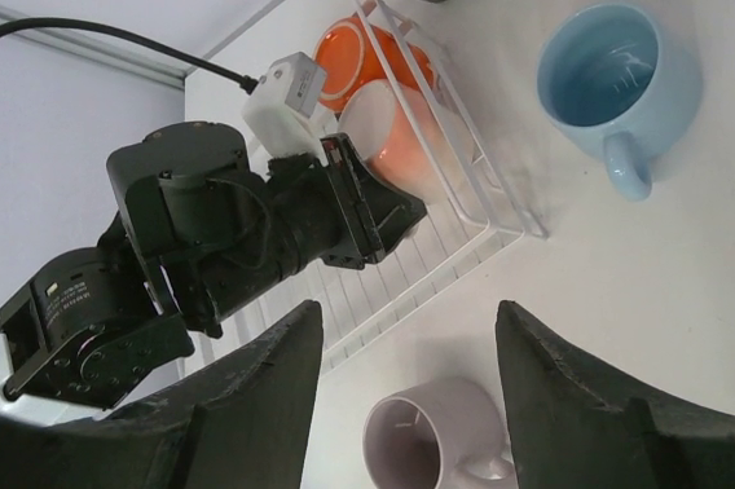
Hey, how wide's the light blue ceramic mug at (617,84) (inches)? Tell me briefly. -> About 4.7 inches across.
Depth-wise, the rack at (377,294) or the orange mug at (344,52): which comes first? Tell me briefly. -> The orange mug sits closer.
